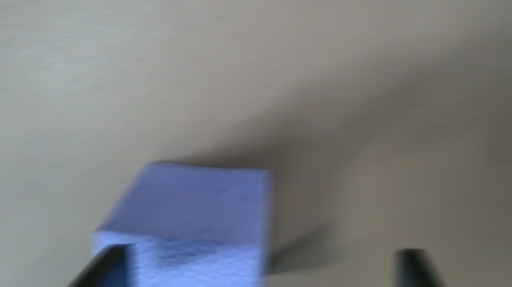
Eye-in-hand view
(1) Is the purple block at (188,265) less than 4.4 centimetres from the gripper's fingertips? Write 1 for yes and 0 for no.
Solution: 1
